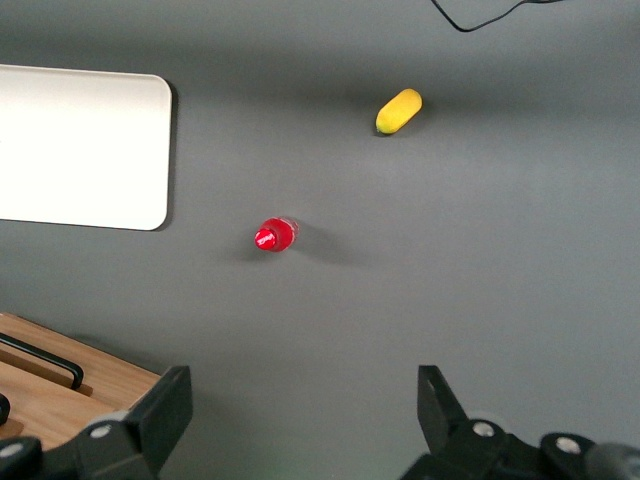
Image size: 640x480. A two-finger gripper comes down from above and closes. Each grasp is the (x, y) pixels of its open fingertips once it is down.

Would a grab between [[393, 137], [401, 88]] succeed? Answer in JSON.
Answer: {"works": true}

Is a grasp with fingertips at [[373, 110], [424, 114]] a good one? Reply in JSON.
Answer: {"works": true}

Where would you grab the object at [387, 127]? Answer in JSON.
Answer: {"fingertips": [[385, 99], [410, 127]]}

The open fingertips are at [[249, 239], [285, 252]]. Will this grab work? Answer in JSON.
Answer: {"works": true}

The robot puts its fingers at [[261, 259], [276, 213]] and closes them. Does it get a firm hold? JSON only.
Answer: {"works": true}

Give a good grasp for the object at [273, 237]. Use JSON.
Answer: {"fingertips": [[266, 218], [283, 255]]}

